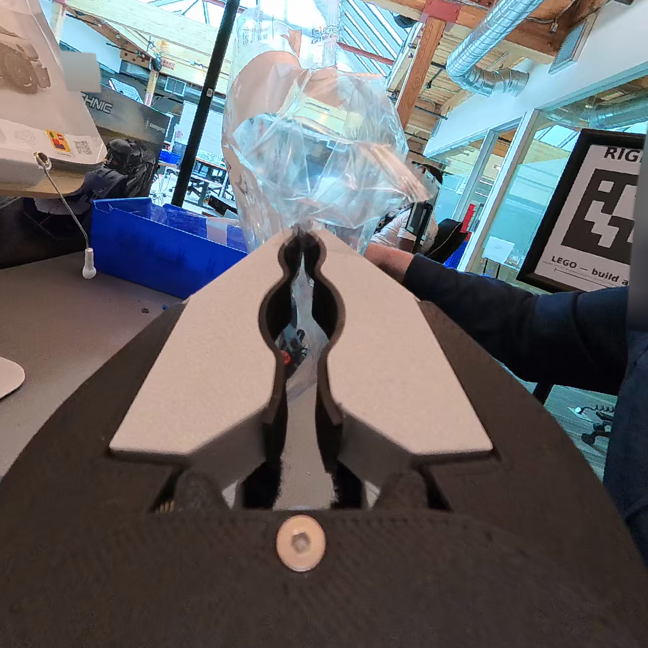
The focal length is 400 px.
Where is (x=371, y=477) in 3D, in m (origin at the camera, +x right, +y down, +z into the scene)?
(0.008, 0.026, 0.076)

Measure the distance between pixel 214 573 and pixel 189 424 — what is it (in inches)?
0.97

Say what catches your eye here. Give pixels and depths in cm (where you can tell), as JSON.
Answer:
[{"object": "blue bin", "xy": [158, 251], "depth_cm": 55.7}, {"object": "grey table", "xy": [36, 312], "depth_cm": 41.1}, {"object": "framed black-and-white marker sign", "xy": [589, 210], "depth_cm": 74.4}, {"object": "clear plastic bag", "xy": [312, 143]}]

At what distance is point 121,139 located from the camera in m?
0.595

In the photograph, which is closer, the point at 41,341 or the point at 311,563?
the point at 311,563

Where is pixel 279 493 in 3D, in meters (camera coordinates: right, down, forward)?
(-0.036, 0.121, 0.317)

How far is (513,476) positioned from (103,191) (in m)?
0.718

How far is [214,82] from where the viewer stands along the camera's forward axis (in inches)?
55.88

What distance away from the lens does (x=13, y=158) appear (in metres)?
0.226

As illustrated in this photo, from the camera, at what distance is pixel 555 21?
3524 mm

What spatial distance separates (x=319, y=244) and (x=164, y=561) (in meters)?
0.085

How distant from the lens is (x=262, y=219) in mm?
131

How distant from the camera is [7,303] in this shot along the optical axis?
0.408m

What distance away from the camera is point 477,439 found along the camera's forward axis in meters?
0.070

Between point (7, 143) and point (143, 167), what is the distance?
1.706ft

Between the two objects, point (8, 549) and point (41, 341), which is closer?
point (8, 549)

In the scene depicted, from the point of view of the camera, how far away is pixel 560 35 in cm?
359.0
